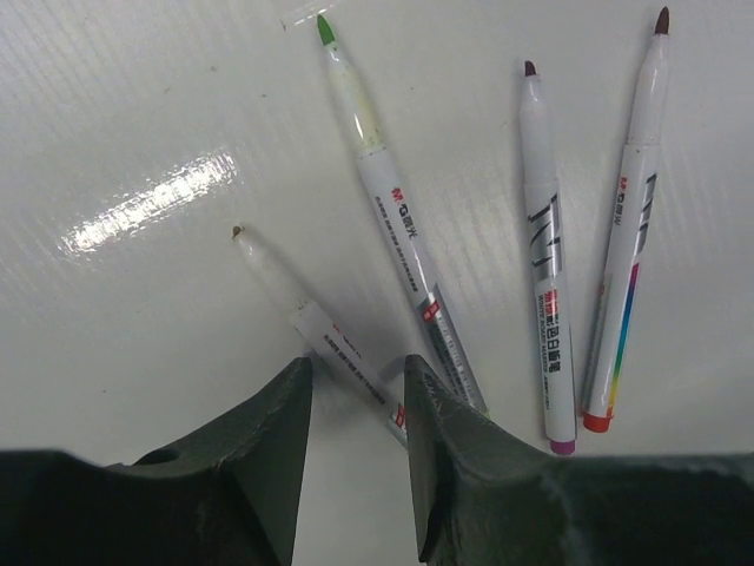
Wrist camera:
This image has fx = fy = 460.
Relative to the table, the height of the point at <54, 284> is 0 cm.
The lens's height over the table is 13 cm.
